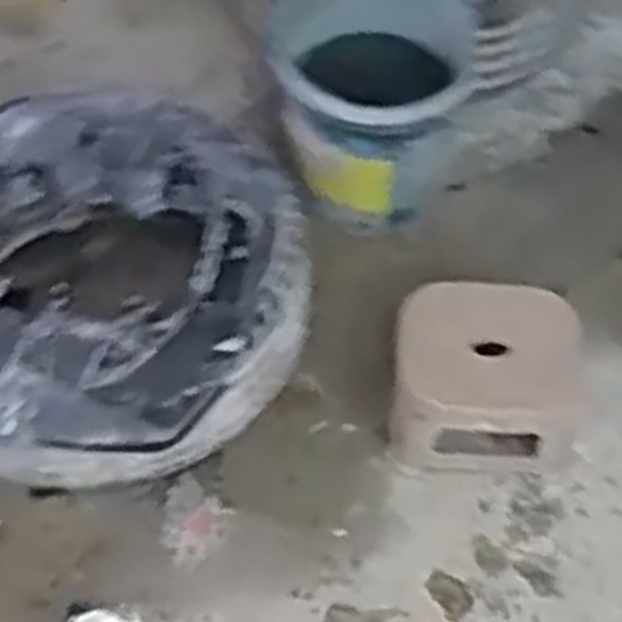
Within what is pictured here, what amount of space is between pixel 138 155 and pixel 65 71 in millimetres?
730

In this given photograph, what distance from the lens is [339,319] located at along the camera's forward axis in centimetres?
187.7

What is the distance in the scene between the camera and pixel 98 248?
182.4 cm

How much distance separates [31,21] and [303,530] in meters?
1.199

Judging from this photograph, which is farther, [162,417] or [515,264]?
[515,264]

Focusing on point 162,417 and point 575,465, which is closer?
point 162,417

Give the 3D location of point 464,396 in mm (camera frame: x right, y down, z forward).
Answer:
(208, 115, 1469)

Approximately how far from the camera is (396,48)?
1.833 meters

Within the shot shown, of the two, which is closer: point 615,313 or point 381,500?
point 381,500

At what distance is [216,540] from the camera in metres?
1.519

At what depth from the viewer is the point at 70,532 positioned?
151.6 cm

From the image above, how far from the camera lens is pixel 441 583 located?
1.456 metres

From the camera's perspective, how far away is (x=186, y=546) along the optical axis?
1.510m

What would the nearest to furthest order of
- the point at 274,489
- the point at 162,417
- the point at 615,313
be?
the point at 162,417, the point at 274,489, the point at 615,313

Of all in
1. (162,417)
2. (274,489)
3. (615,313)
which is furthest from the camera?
(615,313)

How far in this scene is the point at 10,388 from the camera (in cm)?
142.0

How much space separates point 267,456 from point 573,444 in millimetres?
453

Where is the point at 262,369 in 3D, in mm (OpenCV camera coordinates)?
(-65, 82, 1539)

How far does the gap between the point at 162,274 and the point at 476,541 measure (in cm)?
67.9

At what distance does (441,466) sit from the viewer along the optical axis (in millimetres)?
1548

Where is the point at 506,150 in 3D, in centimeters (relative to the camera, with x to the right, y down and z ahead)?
(35.6, -28.9, 199.6)

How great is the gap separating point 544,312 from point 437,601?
43.9 centimetres

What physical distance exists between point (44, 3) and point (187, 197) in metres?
0.812
